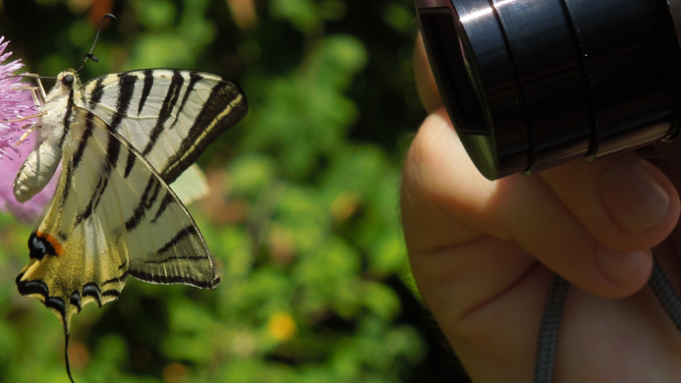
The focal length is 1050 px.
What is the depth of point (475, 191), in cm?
19.7
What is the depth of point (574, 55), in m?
0.147
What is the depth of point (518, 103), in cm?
14.8
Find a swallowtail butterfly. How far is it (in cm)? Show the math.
Position in the image: (120, 184)
Endpoints: (67, 372), (173, 72)
Size in pixels = sqrt((173 - 67)^2 + (372 - 72)^2) = 318 px
True size: about 5.5 cm
Distance = focal length * true size / size in pixels = 1050 * 5.5 / 318 = 18.2 cm
